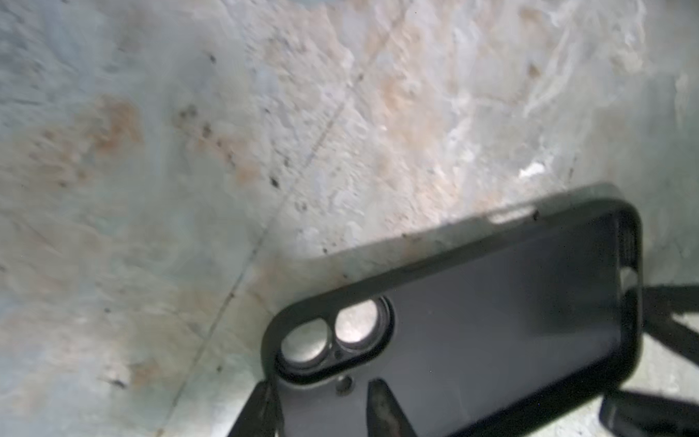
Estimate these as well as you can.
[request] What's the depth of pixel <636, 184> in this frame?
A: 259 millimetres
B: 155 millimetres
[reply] B: 155 millimetres
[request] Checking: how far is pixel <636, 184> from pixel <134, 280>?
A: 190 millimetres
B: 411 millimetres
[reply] A: 190 millimetres
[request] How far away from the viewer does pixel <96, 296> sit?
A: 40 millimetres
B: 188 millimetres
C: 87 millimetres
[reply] C: 87 millimetres
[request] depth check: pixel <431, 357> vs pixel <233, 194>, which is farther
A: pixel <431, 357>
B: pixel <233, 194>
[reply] A: pixel <431, 357>
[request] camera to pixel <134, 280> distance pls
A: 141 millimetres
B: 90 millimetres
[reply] B: 90 millimetres
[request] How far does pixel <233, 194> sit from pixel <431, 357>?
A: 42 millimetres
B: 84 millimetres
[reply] B: 84 millimetres
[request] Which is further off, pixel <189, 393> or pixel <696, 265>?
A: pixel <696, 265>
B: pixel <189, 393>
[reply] A: pixel <696, 265>
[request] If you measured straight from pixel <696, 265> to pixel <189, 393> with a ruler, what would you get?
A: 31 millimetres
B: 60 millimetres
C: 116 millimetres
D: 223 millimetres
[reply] D: 223 millimetres
